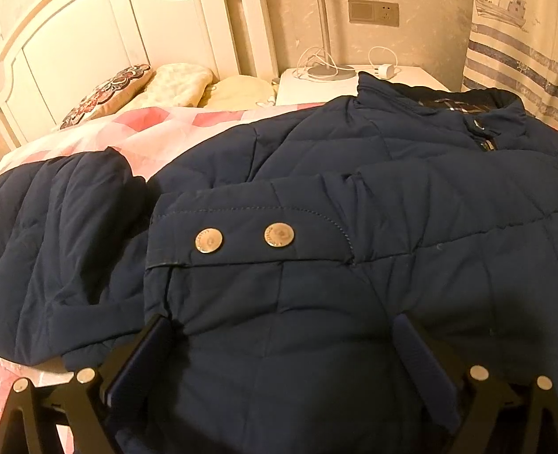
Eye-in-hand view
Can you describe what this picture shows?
A dark navy padded jacket is spread out on a bed with pink and white bedding, with gripper fingers at the bottom edge and a pale headboard, pillows and a white bedside table behind it.

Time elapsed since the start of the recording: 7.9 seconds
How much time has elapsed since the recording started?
7.9 seconds have elapsed since the recording started.

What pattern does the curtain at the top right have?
Striped

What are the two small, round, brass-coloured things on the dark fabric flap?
They are metal snap buttons.

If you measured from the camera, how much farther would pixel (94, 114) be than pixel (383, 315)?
433 mm

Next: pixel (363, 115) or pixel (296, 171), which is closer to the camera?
pixel (296, 171)

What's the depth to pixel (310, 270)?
106 mm

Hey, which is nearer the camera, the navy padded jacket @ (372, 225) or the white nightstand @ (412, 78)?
the navy padded jacket

